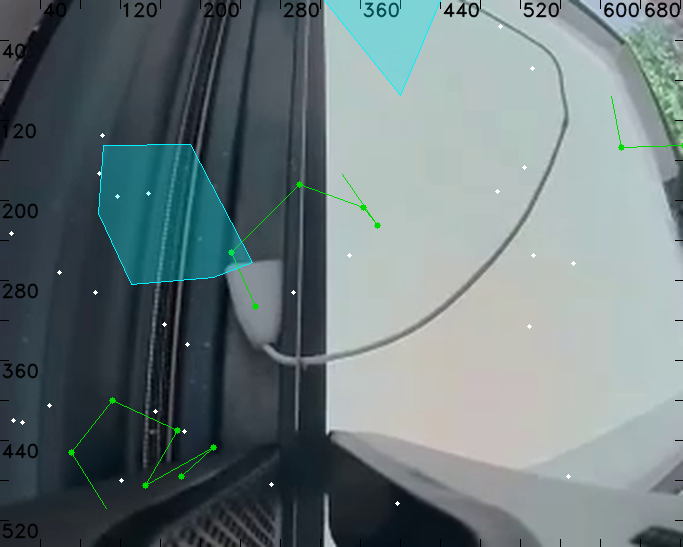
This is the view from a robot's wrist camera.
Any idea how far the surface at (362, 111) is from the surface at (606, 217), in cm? 35.4
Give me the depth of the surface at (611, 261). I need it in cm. 38.2
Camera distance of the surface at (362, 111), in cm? 28.1
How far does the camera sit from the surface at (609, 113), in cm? 50.0
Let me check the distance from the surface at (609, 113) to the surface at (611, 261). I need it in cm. 30.9
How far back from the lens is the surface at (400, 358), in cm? 22.7
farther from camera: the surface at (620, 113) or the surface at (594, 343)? surface at (620, 113)
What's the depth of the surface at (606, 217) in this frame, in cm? 40.3
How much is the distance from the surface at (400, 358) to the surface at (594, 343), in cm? 25.1
